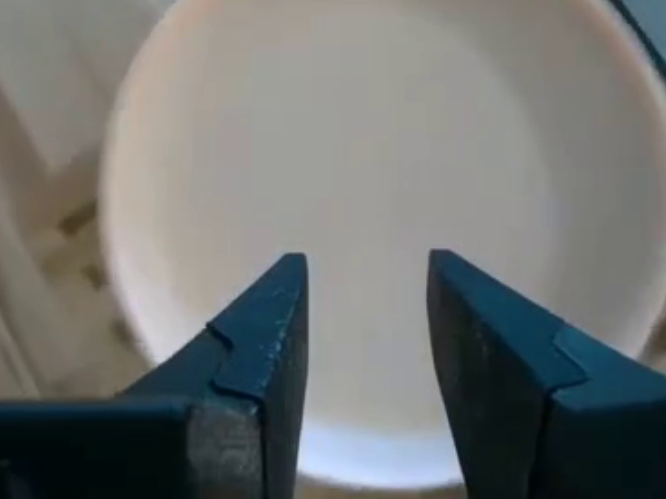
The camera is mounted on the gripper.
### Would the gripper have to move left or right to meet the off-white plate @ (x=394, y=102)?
Right.

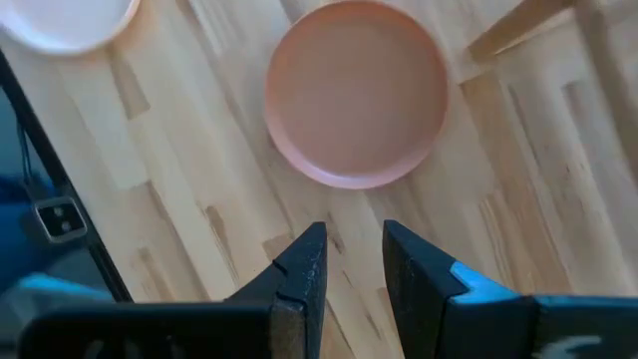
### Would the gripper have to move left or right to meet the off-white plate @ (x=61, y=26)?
Left.

